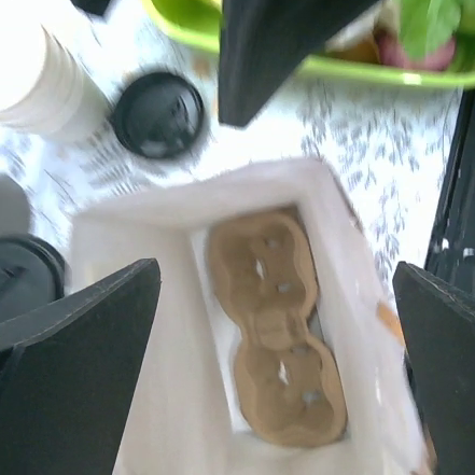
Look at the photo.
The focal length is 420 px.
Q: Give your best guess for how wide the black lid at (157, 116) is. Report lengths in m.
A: approx. 0.09 m
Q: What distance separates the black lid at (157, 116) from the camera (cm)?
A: approx. 43 cm
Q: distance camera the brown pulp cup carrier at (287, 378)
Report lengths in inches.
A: approx. 17 in
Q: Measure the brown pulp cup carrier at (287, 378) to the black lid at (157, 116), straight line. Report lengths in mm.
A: approx. 297 mm
